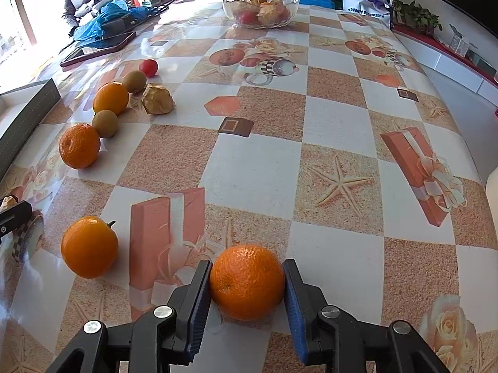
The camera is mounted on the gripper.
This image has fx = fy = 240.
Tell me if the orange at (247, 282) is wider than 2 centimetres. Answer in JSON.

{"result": true}

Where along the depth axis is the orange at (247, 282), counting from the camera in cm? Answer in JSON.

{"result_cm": 9.6}

